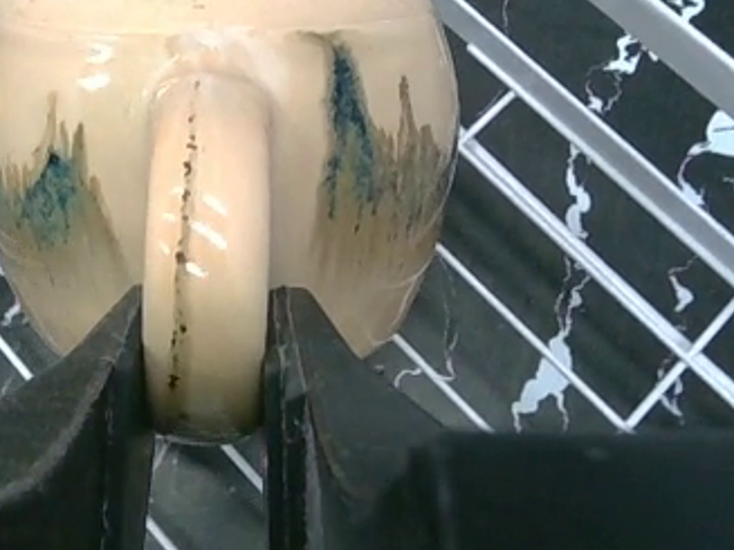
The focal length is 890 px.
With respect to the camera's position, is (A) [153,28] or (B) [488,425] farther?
(B) [488,425]

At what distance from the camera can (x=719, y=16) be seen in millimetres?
332

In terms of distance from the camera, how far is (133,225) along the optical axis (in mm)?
138

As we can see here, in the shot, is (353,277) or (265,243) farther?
(353,277)

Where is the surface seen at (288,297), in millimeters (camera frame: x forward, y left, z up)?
(135, 12, -3)

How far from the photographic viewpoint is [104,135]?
13.5 cm

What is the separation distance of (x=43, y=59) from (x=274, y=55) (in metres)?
0.038

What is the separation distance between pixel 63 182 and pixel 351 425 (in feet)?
0.250

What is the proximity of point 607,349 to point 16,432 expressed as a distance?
0.239 meters

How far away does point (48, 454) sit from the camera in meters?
0.076

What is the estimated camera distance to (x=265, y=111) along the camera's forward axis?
0.437ft

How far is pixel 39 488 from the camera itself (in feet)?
0.221

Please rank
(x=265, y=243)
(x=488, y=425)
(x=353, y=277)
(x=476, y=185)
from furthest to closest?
(x=476, y=185) > (x=488, y=425) > (x=353, y=277) > (x=265, y=243)

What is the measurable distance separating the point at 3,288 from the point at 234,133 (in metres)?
0.181

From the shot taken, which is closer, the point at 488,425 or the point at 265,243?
the point at 265,243

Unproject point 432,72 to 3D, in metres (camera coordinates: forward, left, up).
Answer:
(0.160, -0.012, 0.037)

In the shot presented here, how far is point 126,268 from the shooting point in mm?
141

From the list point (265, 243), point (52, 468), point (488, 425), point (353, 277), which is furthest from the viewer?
point (488, 425)

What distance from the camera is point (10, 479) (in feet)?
0.224

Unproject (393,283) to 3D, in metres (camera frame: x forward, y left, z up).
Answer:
(0.168, -0.005, -0.001)

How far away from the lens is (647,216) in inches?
12.11

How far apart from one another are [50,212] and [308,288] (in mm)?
45

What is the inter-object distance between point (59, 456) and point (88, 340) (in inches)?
1.52
